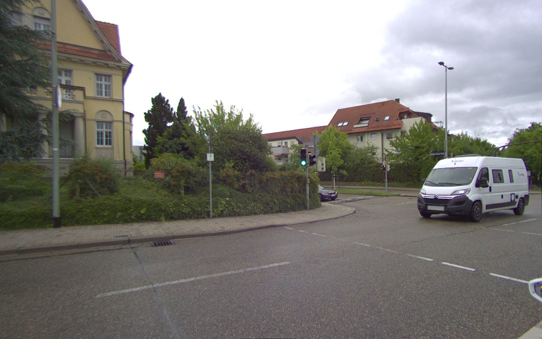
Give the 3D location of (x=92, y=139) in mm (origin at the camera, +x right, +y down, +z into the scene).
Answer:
(-12661, -2157, 19484)

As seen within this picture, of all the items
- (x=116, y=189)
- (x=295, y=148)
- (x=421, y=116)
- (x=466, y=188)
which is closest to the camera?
(x=116, y=189)

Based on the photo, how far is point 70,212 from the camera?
777cm

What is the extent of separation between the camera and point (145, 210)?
872 cm

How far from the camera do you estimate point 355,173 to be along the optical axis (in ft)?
139

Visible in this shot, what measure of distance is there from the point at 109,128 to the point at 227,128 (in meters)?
12.2

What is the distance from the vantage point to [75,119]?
17.2 meters

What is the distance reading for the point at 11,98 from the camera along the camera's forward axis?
998cm

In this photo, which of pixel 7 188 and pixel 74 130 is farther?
pixel 74 130

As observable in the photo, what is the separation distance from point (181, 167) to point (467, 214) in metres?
11.4

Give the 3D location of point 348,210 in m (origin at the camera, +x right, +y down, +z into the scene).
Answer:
(3.56, 1.78, 13.16)

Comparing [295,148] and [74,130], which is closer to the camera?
[74,130]

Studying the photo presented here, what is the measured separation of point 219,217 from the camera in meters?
9.82

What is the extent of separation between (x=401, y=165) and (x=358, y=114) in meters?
17.4

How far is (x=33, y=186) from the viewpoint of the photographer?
8.67 metres

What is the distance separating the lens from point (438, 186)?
11314mm

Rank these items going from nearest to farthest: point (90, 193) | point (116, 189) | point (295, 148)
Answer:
1. point (90, 193)
2. point (116, 189)
3. point (295, 148)

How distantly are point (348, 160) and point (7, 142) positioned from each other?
38.5 meters

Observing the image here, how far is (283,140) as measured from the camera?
2321 inches

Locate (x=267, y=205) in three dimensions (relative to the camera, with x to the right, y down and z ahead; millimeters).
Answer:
(-231, 1388, 11694)

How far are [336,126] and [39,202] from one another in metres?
48.6

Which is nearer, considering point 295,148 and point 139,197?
point 139,197

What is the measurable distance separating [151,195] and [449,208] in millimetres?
11193
